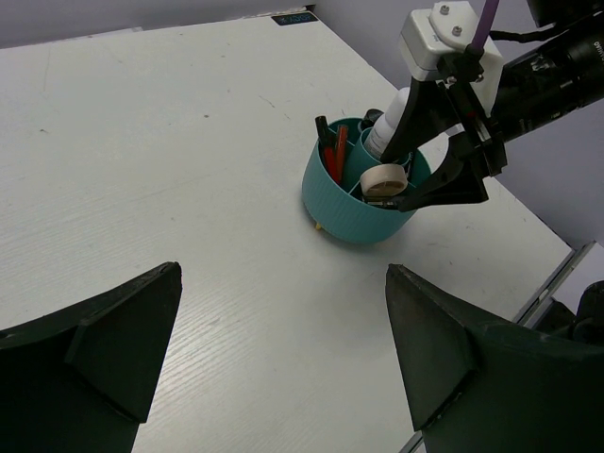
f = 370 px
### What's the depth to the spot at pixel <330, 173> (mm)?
The depth is 421 mm.

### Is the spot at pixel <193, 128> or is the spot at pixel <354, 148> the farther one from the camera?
The more distant is the spot at pixel <193, 128>.

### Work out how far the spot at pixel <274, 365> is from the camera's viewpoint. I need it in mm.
It's 373 mm away.

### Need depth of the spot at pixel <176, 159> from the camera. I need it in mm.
About 484 mm.

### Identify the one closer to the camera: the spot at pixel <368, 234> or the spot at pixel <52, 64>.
The spot at pixel <368, 234> is in front.

